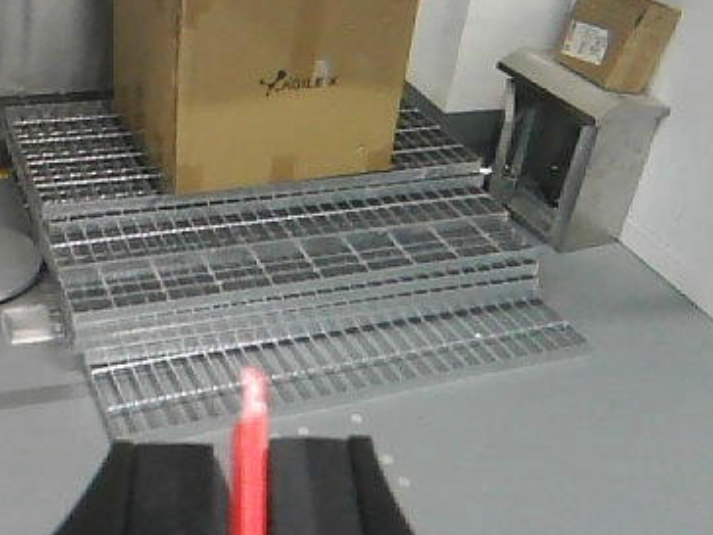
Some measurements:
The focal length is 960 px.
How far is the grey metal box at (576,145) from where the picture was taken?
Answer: About 214.6 centimeters.
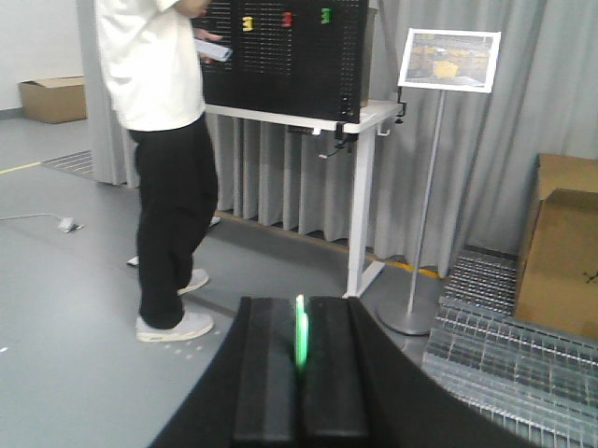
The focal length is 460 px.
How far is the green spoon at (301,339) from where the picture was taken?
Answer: About 9.5 centimeters.
